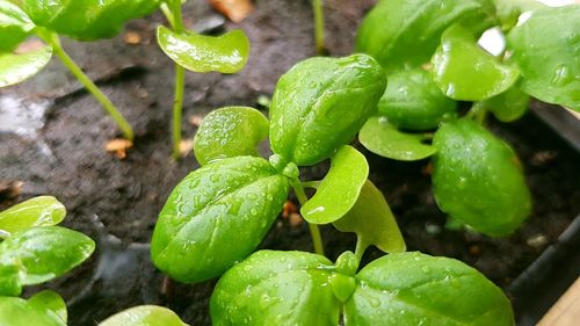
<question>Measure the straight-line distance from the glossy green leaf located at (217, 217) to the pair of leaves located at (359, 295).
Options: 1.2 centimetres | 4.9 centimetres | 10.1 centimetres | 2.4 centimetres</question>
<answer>2.4 centimetres</answer>
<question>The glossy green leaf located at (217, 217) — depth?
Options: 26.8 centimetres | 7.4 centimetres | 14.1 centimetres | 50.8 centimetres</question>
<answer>14.1 centimetres</answer>
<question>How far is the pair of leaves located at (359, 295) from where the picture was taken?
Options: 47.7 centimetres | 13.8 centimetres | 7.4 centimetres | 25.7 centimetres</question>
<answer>13.8 centimetres</answer>
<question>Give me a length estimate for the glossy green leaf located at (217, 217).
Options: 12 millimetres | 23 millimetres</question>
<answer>23 millimetres</answer>
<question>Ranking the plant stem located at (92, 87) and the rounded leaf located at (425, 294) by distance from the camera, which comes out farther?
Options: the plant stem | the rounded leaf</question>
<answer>the plant stem</answer>
